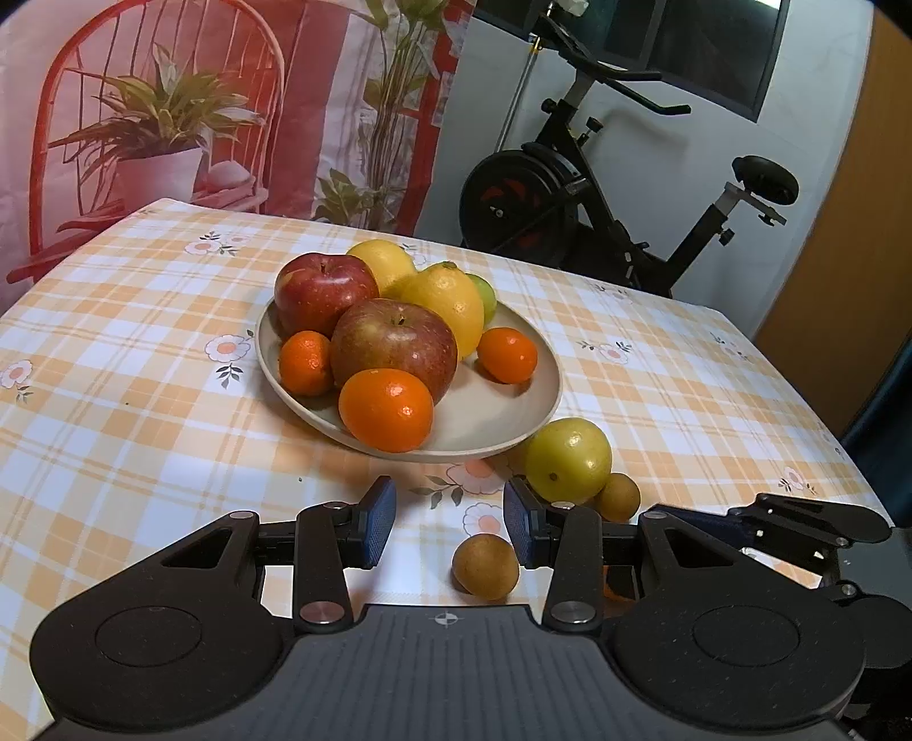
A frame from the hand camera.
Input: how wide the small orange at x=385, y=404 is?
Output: About 39 millimeters
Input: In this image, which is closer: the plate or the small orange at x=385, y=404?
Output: The small orange
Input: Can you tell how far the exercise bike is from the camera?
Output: About 1317 millimeters
